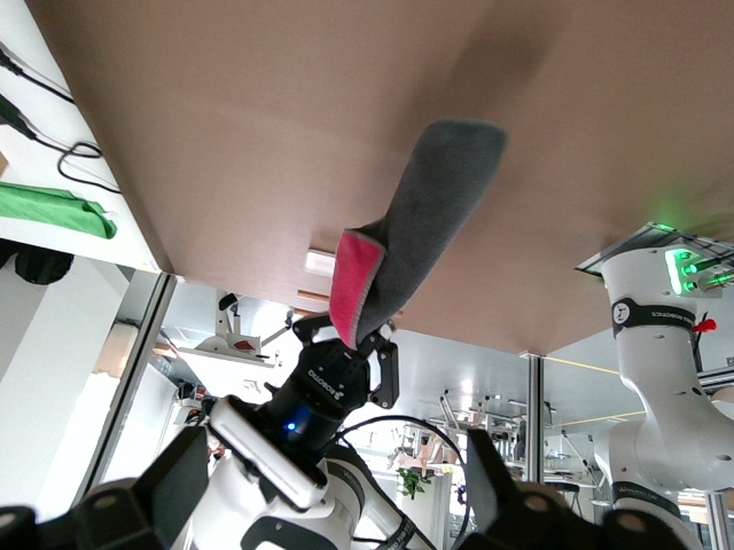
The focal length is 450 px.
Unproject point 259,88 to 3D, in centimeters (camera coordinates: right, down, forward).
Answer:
(-14.8, -25.2, 59.2)

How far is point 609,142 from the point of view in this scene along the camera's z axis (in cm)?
58.2

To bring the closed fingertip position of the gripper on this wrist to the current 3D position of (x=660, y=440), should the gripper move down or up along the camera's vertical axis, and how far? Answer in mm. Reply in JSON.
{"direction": "down", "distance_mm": 180}

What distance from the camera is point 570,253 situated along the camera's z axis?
33.17 inches

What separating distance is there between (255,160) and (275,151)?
0.051 metres

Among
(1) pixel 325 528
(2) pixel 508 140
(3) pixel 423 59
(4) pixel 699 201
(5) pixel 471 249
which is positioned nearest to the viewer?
(1) pixel 325 528

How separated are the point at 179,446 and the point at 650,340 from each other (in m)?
0.793

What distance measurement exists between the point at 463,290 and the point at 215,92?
2.286 ft

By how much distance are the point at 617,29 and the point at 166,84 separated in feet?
1.835

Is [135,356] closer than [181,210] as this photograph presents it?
No

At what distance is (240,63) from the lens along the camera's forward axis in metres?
0.560

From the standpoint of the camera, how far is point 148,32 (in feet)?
1.768

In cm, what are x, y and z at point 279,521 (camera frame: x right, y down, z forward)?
(-8.8, 23.8, 42.7)

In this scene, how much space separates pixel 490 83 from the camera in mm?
528

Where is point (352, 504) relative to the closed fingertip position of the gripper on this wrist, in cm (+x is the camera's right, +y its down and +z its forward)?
(-0.9, 19.9, 33.7)

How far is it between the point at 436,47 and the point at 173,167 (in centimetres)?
52.2

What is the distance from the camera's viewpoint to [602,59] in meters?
0.477

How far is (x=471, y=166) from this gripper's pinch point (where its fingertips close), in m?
0.280

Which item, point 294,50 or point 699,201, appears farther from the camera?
point 699,201

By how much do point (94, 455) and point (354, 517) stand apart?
34.62 inches

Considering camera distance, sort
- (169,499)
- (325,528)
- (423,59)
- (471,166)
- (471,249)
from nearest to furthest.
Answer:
(169,499) < (471,166) < (325,528) < (423,59) < (471,249)

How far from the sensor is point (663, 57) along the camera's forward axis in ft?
1.526

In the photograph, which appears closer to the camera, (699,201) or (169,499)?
(169,499)

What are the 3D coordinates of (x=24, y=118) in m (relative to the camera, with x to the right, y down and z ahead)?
(-0.574, -0.263, 0.731)

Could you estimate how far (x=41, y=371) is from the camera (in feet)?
7.944

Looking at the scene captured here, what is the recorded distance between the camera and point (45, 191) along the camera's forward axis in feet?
3.112

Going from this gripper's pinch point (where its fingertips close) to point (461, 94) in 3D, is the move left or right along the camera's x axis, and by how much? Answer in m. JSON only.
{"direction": "right", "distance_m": 0.125}
